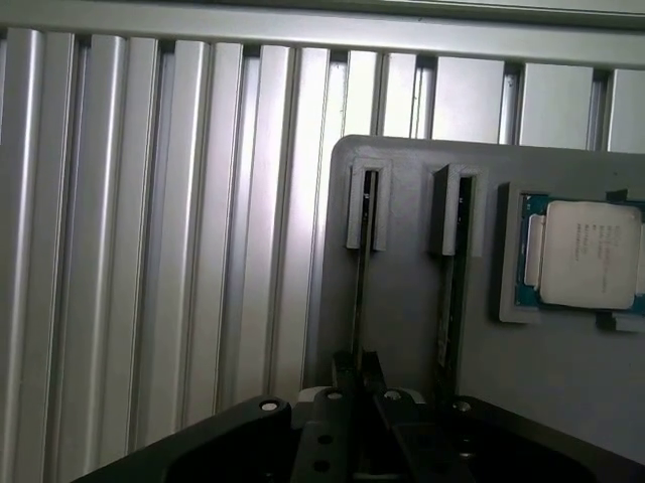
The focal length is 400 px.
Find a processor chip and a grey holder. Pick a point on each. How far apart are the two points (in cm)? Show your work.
Processor chip: pixel (591, 255), depth ≈ 15.6 cm
Grey holder: pixel (404, 302), depth ≈ 17.3 cm
Gap across the image ≈ 7.4 cm
Depth gap = 17.3 − 15.6 = 1.7 cm
Straight-line distance = √(gap across the image² + depth gap²) = √(7.4² + 1.7²) = 7.6 cm
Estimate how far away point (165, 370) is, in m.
0.184
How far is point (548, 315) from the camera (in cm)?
17.1
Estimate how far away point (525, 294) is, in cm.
16.1
